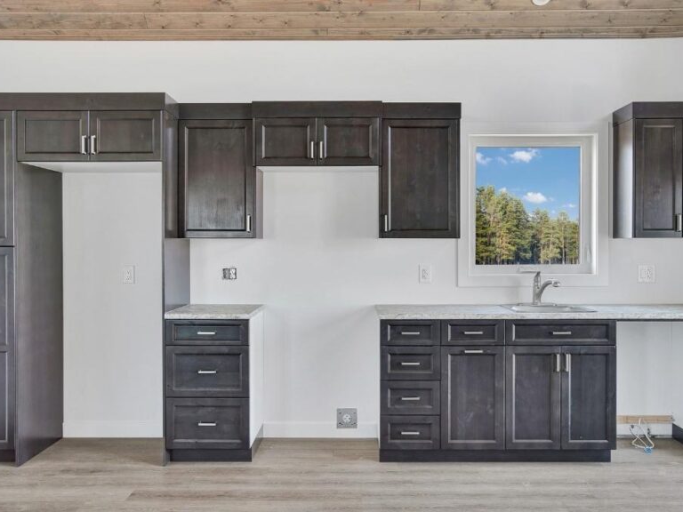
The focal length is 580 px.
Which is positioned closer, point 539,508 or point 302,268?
point 539,508

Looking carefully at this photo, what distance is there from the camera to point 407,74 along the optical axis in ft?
12.8

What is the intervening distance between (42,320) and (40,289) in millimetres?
198

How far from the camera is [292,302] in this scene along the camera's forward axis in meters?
3.92

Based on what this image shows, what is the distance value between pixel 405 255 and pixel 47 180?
2349 millimetres

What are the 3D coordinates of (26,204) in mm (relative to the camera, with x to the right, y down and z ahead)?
(-1857, -306, 3435)

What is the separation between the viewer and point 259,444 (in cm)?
374

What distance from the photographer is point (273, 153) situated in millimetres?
3516

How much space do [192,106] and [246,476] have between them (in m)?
2.19

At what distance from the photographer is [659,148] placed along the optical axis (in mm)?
3547

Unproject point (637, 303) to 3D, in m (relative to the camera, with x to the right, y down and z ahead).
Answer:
(1.98, 0.32, 3.87)

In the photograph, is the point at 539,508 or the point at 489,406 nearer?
the point at 539,508

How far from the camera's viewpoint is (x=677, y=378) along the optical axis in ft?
12.5

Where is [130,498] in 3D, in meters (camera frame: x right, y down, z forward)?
(-1.07, 1.23, 2.95)

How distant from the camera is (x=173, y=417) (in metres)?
3.39

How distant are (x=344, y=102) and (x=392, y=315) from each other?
1300 mm

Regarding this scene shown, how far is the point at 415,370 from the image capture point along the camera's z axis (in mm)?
3372

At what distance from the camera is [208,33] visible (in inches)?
152

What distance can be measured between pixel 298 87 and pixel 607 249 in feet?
7.67

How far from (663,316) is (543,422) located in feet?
2.98
